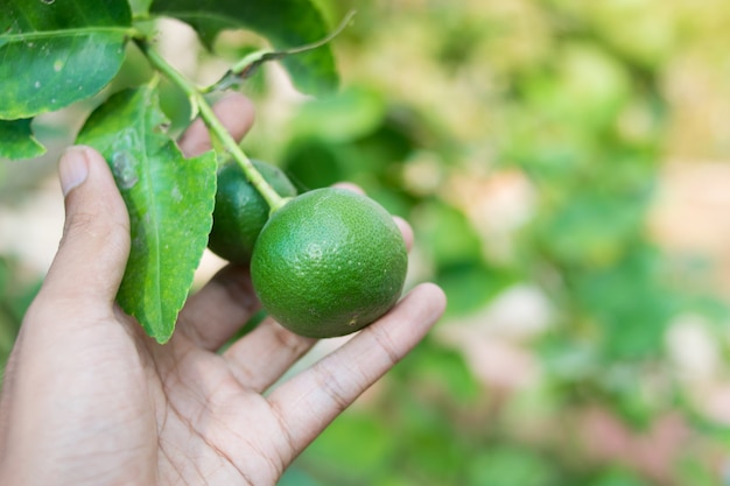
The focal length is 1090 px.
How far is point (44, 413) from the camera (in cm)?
29.5
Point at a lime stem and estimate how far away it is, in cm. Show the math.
Pixel: (213, 125)
Edge pixels: (142, 40), (280, 206)
Apparent size = √((280 - 142)² + (206 - 40)²) = 216 px
Actual size ≈ 6.3 cm
Depth = focal length · actual size / apparent size = 1090 · 6.3 / 216 = 31.8 cm
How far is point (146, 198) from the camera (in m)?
0.306
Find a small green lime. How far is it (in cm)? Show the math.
Pixel: (329, 263)
Edge pixels: (257, 293), (400, 234)
Apparent size = √((400 - 257)² + (293 - 234)²) = 155 px
Actual size ≈ 4.3 cm
Depth = focal length · actual size / apparent size = 1090 · 4.3 / 155 = 30.2 cm
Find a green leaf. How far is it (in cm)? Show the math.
Pixel: (155, 204)
Edge pixels: (134, 90), (169, 337)
Apparent size = √((169 - 134)² + (337 - 90)²) = 249 px
Actual size ≈ 6.9 cm
Depth = focal length · actual size / apparent size = 1090 · 6.9 / 249 = 30.2 cm
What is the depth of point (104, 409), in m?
0.300
